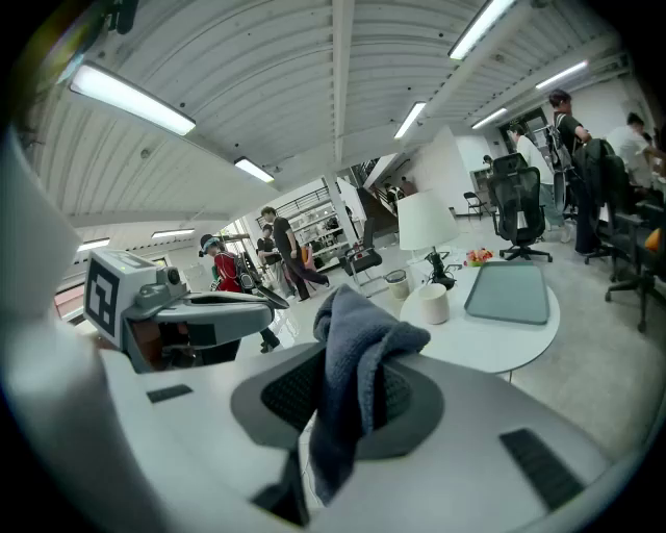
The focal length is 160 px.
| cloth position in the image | (359, 333) |
